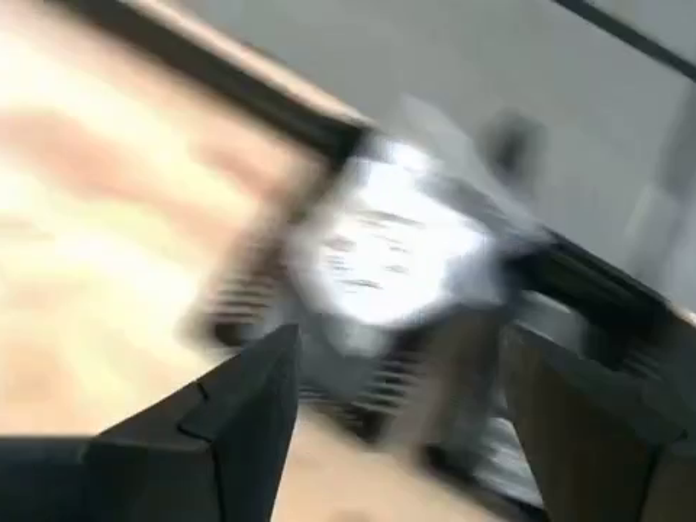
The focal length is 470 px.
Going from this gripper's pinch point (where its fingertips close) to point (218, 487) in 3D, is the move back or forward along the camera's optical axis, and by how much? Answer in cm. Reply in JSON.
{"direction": "back", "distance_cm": 4.8}

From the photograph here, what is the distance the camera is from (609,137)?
57.88 inches

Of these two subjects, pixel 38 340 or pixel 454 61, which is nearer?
pixel 38 340

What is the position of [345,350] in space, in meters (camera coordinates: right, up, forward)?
(-0.001, -0.052, 0.277)

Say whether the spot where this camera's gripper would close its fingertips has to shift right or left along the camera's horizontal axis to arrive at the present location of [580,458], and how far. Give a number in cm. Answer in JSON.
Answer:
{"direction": "right", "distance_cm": 2.4}

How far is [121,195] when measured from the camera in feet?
0.98

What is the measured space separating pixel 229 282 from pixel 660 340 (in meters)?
0.26

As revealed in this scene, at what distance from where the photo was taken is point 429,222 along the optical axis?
0.838ft

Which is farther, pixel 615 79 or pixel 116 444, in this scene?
pixel 615 79

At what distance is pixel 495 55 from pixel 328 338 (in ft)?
4.85

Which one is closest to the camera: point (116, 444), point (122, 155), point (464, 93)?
point (116, 444)

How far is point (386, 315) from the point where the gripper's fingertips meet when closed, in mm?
150

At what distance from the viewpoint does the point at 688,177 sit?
147.3 centimetres

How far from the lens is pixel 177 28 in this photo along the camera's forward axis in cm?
31.9

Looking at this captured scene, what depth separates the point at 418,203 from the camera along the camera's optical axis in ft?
0.84

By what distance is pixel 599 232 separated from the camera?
4.482 feet

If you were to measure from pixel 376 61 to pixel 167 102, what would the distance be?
3.938ft

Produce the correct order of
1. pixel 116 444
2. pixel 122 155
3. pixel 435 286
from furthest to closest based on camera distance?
pixel 122 155 → pixel 435 286 → pixel 116 444

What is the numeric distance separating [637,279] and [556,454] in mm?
241

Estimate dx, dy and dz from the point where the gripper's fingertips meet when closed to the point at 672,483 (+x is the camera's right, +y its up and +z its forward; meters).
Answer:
(0.026, -0.008, -0.054)

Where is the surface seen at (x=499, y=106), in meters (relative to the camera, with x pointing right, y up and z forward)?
(0.463, 0.471, 1.431)

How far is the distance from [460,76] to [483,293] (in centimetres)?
135.4

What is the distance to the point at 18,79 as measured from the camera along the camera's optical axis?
310 mm

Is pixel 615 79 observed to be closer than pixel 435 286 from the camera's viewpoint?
No

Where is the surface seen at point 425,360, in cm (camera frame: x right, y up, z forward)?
(4.4, -5.7, 26.9)

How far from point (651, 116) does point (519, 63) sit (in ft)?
1.56

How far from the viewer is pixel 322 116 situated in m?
0.32
